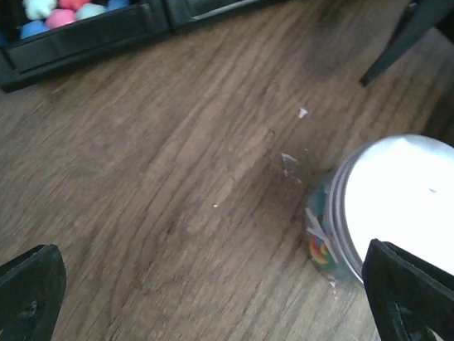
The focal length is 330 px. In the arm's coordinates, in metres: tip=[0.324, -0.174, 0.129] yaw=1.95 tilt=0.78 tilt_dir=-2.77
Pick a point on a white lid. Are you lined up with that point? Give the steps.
White lid: pixel (410, 199)
Spot straight below the gripper: (214, 262)
Error right in the image: about 0.093 m
Error up in the image: about 0.026 m
Image right, in the arm's axes = (cos(yaw), sin(yaw)) = (cos(1.95), sin(1.95)) = (-0.370, 0.929)
Image up, in the arm's axes = (-sin(yaw), cos(yaw)) = (-0.929, -0.370)
Move = error right * image right + error up * image up = 0.093 * (-0.370, 0.929) + 0.026 * (-0.929, -0.370) = (-0.059, 0.077) m
Goal = tip + move = (0.324, -0.174) + (-0.059, 0.077) = (0.265, -0.097) m
Distance to move = sqrt((-0.059)^2 + 0.077^2) = 0.097 m
Lined up (within 0.02 m)? 0.097 >= 0.02, so no
